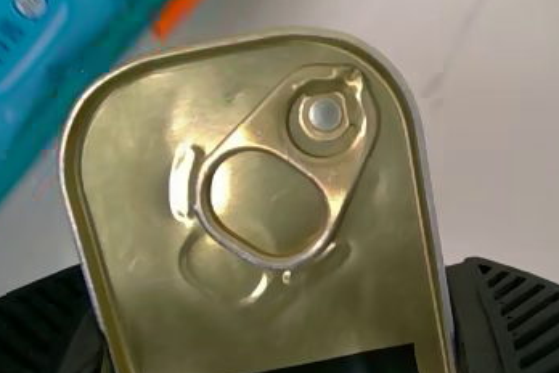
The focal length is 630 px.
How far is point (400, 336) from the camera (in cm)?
10.3
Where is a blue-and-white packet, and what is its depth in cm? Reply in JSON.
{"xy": [2, 32], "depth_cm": 33.3}
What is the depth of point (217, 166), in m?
0.098
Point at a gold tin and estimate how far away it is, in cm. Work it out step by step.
Location: (277, 307)
Edges: (115, 361), (445, 307)
Span in pixels = √((445 - 115)² + (361 - 307)²) = 334 px
Real span ≈ 5.4 cm
Depth = focal length · real span / span in pixels = 630 · 5.4 / 334 = 10.2 cm
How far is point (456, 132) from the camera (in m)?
0.330
